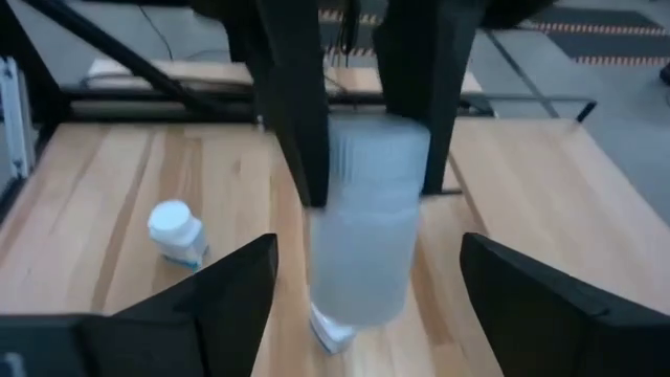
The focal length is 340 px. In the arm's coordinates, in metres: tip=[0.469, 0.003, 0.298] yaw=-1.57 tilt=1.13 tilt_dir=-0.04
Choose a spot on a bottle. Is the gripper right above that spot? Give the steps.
Bottle: at (365, 230)
Spot straight below the gripper: (372, 248)
Offset right in the picture: about -0.004 m
Offset up in the picture: about -0.006 m (as if seen from straight overhead; perspective puts the point's pixel above the landing spot)
Picture right, in the arm's axes = (cos(yaw), sin(yaw)) = (cos(-1.57), sin(-1.57)) = (0.001, -1.000)
Picture up, in the arm's axes = (-sin(yaw), cos(yaw)) = (1.000, 0.001)
Move = offset right * picture right + offset up * picture up = -0.004 * (0.001, -1.000) + (-0.006) * (1.000, 0.001) = (-0.006, 0.004) m
New position = tip + move = (0.469, 0.003) + (-0.006, 0.004) = (0.463, 0.007) m
Length of the move = sqrt((-0.006)^2 + 0.004^2) = 0.007 m
Lined up (within 0.02 m)? 0.007 < 0.02, so yes
